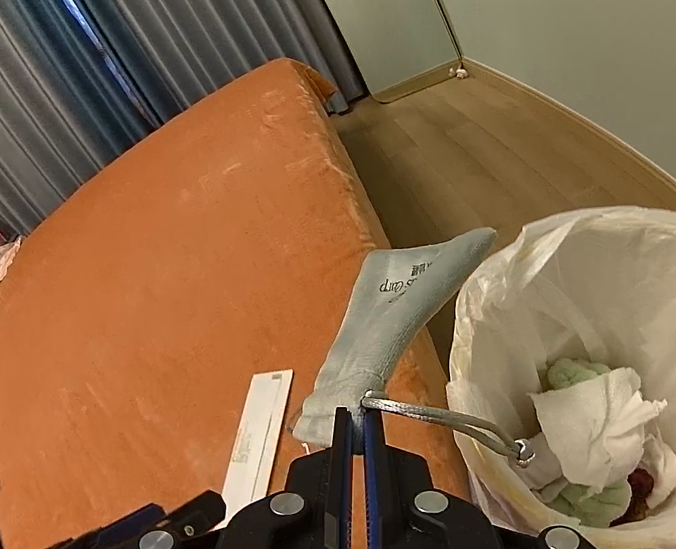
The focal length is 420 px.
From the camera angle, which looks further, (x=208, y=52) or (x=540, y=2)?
(x=208, y=52)

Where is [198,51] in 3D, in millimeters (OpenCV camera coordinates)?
(-641, -1033, 1662)

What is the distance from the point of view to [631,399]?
11.90 inches

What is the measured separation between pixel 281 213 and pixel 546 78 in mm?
1200

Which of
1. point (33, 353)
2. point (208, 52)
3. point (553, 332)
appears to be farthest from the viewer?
point (208, 52)

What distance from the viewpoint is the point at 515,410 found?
32.4 cm

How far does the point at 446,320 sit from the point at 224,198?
53.2 cm

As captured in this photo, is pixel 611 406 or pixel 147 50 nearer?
pixel 611 406

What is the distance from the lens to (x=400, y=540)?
0.069 m

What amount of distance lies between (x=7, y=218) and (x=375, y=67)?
85.00 inches

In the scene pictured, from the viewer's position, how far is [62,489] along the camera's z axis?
0.377m

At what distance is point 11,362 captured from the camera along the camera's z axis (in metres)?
0.714

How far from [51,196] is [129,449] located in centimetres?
213.0

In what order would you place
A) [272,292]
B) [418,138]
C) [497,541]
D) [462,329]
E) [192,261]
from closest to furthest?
1. [497,541]
2. [462,329]
3. [272,292]
4. [192,261]
5. [418,138]

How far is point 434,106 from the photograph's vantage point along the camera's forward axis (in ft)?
5.490

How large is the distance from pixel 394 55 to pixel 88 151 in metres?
1.577

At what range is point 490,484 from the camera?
0.648ft

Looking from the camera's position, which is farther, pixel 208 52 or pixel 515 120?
pixel 208 52

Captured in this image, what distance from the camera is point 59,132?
170.8 cm

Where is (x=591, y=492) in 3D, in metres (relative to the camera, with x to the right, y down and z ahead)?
(0.201, 0.168, 0.255)

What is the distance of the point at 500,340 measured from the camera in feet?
0.943

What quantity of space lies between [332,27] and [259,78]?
763 mm

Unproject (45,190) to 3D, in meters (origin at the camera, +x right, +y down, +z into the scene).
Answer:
(-1.592, -0.501, 1.863)
